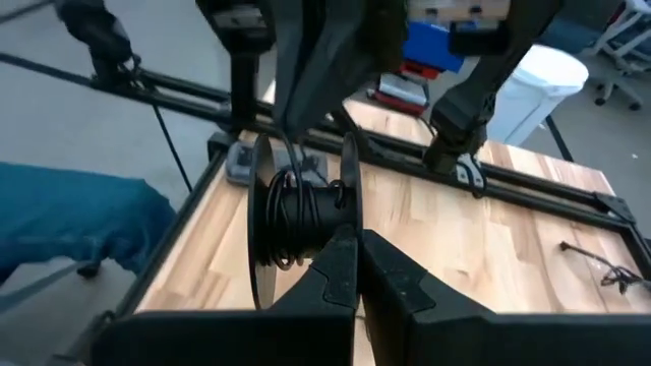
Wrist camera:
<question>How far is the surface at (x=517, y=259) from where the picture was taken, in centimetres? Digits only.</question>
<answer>51.9</answer>
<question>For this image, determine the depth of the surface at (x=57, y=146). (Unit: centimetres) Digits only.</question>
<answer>142.6</answer>
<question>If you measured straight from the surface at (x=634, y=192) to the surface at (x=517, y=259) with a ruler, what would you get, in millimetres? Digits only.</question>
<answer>2272</answer>
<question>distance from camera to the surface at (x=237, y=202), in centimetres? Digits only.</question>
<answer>48.5</answer>
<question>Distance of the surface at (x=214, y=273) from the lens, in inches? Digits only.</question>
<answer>16.1</answer>
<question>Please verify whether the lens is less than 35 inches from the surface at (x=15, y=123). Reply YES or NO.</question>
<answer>NO</answer>
